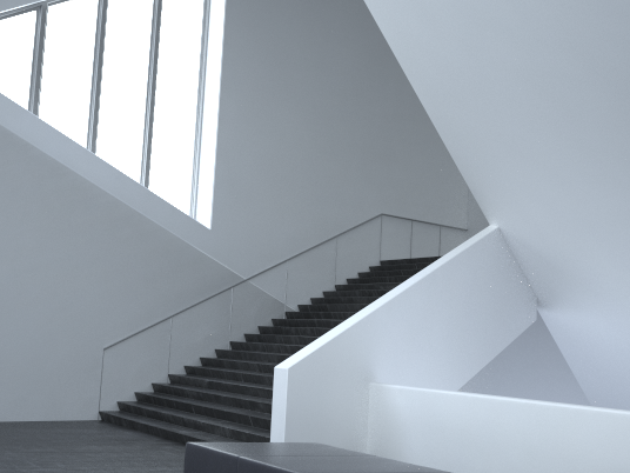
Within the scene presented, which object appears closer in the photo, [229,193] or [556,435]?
[556,435]

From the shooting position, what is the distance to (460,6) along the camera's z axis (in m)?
13.1

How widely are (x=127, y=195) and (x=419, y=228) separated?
28.5ft

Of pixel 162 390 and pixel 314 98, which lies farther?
pixel 314 98

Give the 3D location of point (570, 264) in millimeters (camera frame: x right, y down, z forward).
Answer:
(4070, 435, 16725)

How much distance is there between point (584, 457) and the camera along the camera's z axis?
10827 millimetres

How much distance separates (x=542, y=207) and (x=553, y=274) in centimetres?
211

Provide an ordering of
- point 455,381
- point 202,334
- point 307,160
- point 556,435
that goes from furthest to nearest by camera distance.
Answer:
point 307,160 → point 202,334 → point 455,381 → point 556,435

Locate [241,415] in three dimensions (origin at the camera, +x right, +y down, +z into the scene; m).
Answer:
(-1.08, 2.63, 15.40)

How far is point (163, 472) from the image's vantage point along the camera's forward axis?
40.1 feet

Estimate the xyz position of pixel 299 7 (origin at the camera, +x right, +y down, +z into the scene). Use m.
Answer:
(-0.35, -5.04, 22.81)

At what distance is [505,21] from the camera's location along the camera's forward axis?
12.6m

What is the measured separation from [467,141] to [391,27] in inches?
89.3

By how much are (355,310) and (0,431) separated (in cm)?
741

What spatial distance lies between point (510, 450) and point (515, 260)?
271 inches

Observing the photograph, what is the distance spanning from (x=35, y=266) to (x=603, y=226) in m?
9.45

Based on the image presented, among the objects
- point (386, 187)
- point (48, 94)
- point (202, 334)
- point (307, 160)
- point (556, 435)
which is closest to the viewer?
point (556, 435)

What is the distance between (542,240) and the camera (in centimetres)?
1683

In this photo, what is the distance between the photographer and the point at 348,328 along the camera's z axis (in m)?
14.0

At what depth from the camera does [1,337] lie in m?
17.4

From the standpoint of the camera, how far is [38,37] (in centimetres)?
1869

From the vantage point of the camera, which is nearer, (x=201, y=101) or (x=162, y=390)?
(x=162, y=390)

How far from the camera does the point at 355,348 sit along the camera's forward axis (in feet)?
46.5
